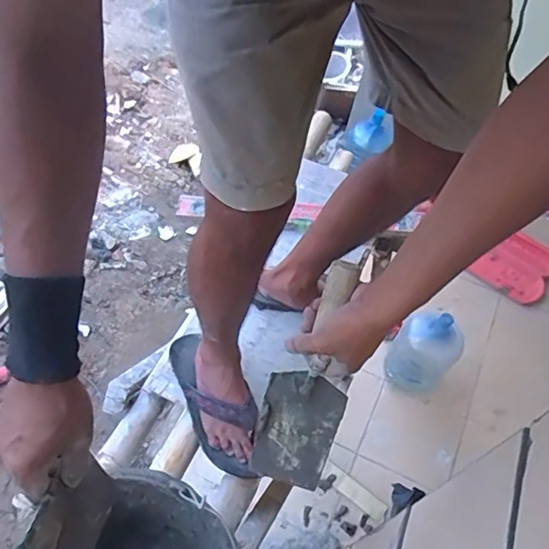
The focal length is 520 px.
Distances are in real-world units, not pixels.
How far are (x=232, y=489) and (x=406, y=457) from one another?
5.365 ft

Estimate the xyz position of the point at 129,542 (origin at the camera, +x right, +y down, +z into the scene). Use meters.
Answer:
(-0.233, 0.430, 0.799)

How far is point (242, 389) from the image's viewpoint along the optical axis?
87.7 centimetres

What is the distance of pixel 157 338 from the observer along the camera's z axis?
254.2cm

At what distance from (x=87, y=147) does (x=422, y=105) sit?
40.9 centimetres

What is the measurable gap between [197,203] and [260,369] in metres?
0.421

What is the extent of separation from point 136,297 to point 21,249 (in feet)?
7.752

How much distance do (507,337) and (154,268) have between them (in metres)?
1.874

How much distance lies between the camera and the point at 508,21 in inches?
23.97

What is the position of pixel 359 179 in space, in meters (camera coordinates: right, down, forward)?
(0.126, -0.140, 0.805)

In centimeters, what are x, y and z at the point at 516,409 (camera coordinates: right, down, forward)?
(110.0, 62.4, 242.0)

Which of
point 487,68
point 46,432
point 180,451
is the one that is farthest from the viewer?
point 180,451

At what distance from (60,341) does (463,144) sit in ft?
1.692

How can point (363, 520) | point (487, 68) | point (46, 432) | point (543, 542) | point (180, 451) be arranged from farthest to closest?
point (363, 520), point (180, 451), point (487, 68), point (543, 542), point (46, 432)

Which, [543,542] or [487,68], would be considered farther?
[487,68]

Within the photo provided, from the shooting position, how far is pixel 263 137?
1.664ft

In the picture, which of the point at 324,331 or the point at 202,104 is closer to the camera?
the point at 202,104

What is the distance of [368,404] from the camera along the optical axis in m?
2.377

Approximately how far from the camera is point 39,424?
410 mm

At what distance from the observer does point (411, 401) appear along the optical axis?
245.5cm

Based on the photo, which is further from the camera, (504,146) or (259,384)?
(259,384)

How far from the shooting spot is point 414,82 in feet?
2.089

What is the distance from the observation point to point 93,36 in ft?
1.258
